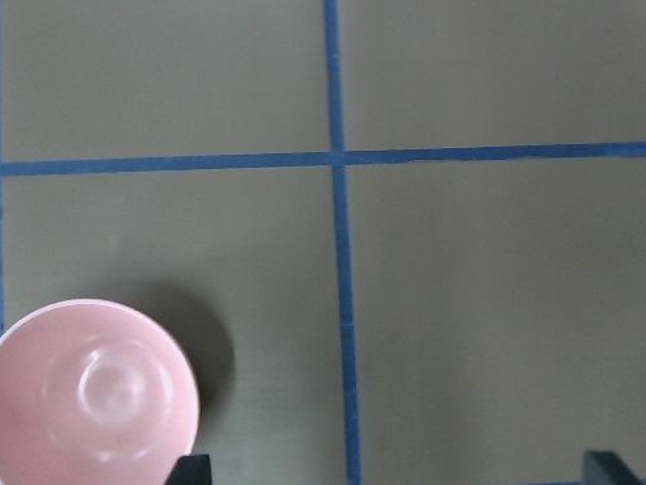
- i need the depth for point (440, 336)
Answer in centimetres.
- 42.3 centimetres
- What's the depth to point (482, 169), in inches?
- 16.9 inches
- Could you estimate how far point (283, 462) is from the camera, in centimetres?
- 41.9 centimetres
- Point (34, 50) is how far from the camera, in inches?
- 17.2 inches
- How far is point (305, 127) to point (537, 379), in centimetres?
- 24.2 centimetres
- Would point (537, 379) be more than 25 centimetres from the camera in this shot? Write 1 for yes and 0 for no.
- 1
